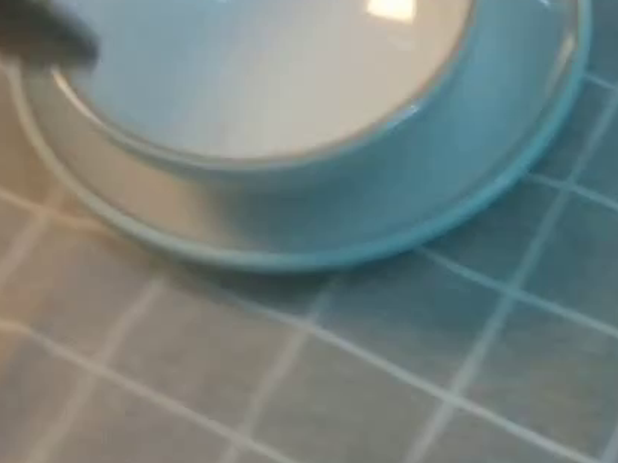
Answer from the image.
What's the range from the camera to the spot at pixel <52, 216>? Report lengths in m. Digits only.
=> 0.440
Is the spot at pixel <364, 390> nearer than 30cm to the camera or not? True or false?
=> false
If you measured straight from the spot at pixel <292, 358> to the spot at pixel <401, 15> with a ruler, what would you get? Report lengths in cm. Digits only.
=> 10.3
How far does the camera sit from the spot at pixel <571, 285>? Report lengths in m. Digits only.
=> 0.395
